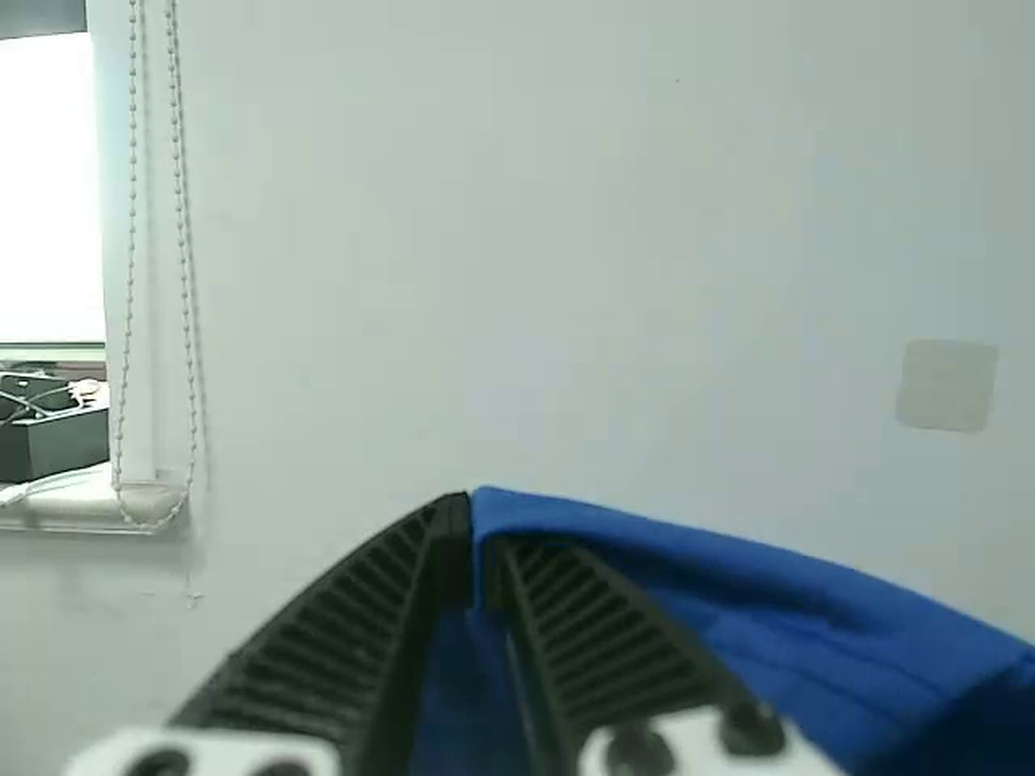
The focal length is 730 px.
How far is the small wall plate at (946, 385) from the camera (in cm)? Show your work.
Actual span ≈ 6.2 cm
Edge pixels: (901, 378), (992, 391)
Apparent span = sqrt((992 - 901)^2 + (391 - 378)^2) = 92 px
Distance = focal length * actual span / apparent span = 730 * 6.2 / 92 = 49.2 cm
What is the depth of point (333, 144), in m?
0.545
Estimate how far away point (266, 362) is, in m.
0.565
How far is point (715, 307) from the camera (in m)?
0.523
